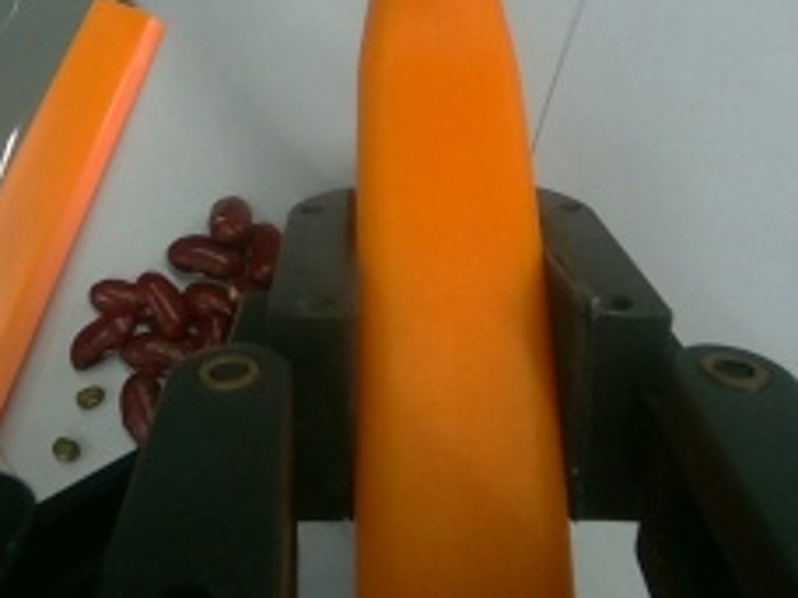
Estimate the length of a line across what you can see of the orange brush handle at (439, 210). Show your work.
Real size ≈ 2.1 cm
Edge pixels: (360, 213), (535, 207)
Apparent size = √((535 − 360)² + (213 − 207)²) = 175 px
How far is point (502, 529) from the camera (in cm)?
7.4
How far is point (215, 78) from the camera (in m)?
0.179
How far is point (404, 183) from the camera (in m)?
0.093
